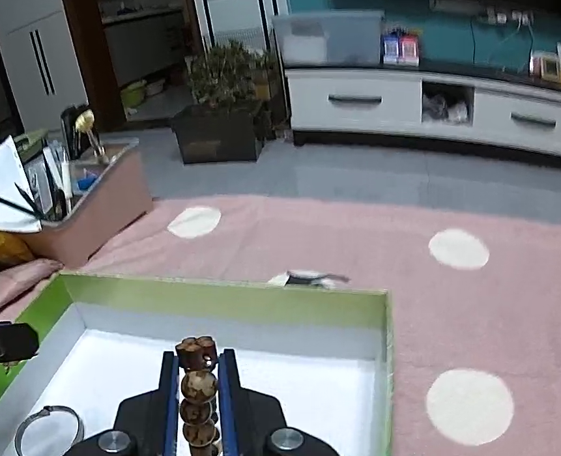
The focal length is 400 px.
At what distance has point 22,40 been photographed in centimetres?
223.0

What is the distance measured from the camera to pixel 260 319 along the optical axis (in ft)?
0.971

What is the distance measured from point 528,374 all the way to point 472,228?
214 mm

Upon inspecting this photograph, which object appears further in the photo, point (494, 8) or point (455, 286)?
point (494, 8)

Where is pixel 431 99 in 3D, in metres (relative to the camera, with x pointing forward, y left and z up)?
(1.654, -0.696, 0.576)

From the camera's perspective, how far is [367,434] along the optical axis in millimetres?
246

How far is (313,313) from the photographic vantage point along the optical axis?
284 mm

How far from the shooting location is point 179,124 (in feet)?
5.796

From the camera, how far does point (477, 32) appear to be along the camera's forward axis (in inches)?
64.12

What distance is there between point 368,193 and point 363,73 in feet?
1.775

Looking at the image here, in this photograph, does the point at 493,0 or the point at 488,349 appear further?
the point at 493,0

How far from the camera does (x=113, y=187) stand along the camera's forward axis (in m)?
0.480

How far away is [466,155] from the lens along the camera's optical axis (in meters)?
1.724

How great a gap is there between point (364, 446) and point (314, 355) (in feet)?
0.286

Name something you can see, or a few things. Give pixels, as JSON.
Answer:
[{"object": "brown bead bracelet", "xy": [199, 418]}]

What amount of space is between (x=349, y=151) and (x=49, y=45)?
6.898 feet

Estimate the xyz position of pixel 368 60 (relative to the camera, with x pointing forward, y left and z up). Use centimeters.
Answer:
(162.8, -40.9, 73.0)

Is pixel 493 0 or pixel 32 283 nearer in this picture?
pixel 32 283
